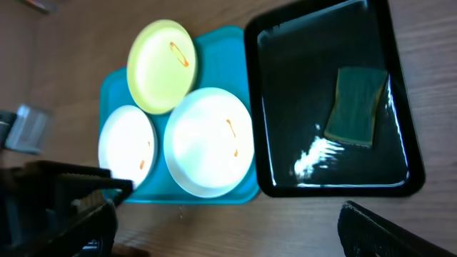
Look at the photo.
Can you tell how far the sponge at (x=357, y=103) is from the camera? 0.289 meters
